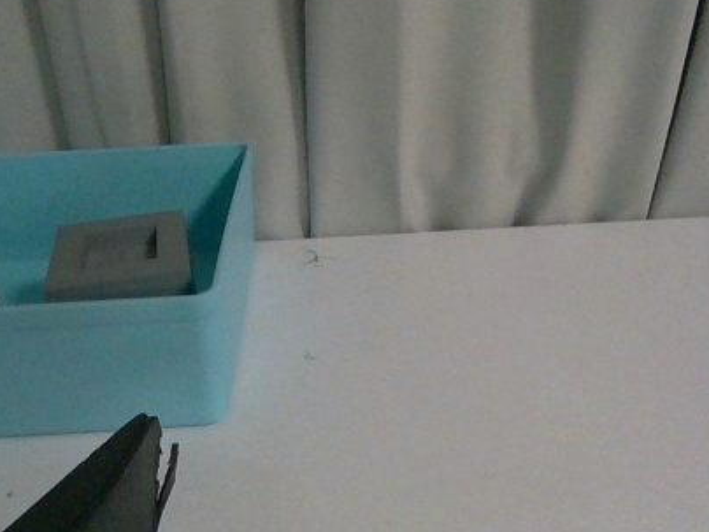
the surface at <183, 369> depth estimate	41 centimetres
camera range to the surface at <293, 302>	55 centimetres
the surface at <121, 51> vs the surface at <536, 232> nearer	The surface at <121, 51>
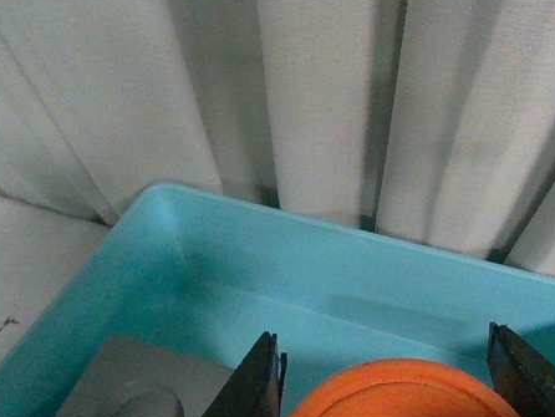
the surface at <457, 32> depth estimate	19 centimetres
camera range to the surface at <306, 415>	7 centimetres
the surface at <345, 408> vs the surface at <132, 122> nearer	The surface at <345, 408>
